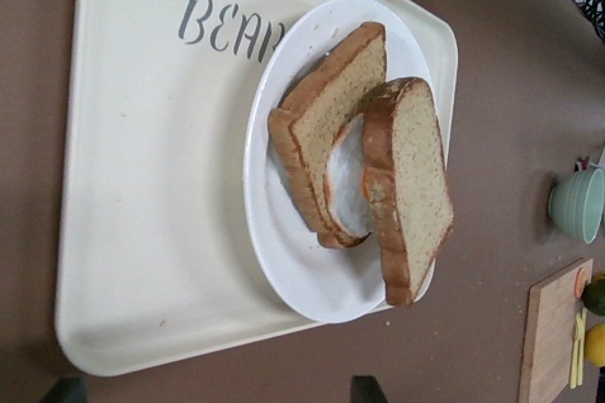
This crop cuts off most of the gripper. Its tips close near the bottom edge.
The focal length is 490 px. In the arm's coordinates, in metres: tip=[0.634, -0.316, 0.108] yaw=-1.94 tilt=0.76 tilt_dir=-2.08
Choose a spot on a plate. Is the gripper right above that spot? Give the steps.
Plate: pixel (331, 287)
Where the gripper would land: (79, 304)
Gap right in the picture: about 0.192 m
Gap up in the picture: about -0.040 m (measured parallel to the ground, though from here the point appears above the landing spot)
Picture right, in the arm's axes = (cos(yaw), sin(yaw)) = (cos(-1.94), sin(-1.94)) = (-0.361, -0.933)
Picture up, in the arm's axes = (-sin(yaw), cos(yaw)) = (0.933, -0.361)
Move = gap right * picture right + gap up * picture up = 0.192 * (-0.361, -0.933) + (-0.040) * (0.933, -0.361) = (-0.107, -0.165) m
New position = tip + move = (0.634, -0.316) + (-0.107, -0.165) = (0.527, -0.481) m
Length of the move = sqrt((-0.107)^2 + (-0.165)^2) = 0.197 m
Lined up (within 0.02 m)? 0.197 >= 0.02, so no
